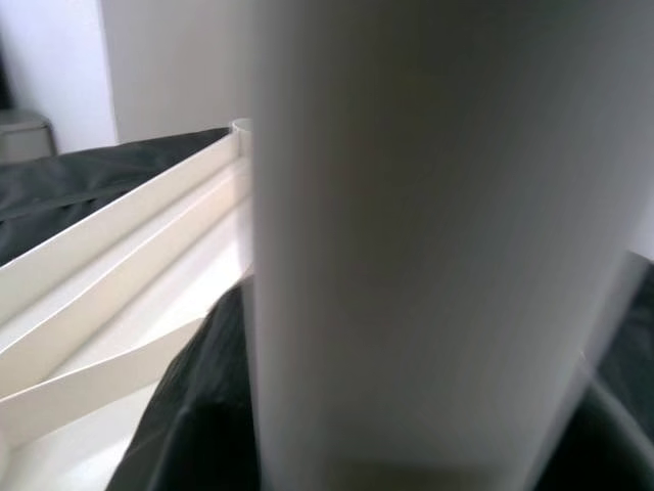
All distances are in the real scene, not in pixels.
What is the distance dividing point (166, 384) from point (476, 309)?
0.163ft

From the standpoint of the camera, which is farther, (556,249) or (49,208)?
(49,208)

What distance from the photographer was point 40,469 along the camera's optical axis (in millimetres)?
174

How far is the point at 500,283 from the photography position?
0.171 feet

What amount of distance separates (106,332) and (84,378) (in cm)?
3.4

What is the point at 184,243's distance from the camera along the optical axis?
31.3cm

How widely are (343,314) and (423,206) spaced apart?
1.8 cm

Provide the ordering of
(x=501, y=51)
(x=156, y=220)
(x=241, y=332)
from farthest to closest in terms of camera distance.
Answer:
(x=156, y=220) → (x=241, y=332) → (x=501, y=51)

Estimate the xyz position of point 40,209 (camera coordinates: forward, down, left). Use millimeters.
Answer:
(341, -24, 236)

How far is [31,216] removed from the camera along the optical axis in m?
0.330

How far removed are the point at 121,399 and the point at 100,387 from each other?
1.2 centimetres

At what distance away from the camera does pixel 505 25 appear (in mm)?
40

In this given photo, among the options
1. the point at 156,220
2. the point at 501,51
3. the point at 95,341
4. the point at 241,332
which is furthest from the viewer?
the point at 156,220

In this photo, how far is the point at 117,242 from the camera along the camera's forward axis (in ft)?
0.942

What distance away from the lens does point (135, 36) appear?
2.648 ft

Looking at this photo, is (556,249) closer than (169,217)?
Yes

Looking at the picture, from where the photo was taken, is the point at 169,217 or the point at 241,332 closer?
the point at 241,332

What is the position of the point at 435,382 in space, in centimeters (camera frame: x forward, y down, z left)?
(5.7, 2.0, -1.5)

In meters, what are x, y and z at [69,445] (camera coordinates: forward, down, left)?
(0.184, 0.092, 0.114)

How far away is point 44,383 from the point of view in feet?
0.628

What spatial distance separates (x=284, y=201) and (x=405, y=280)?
0.061ft

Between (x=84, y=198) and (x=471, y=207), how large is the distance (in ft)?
1.295

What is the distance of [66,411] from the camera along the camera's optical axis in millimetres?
192
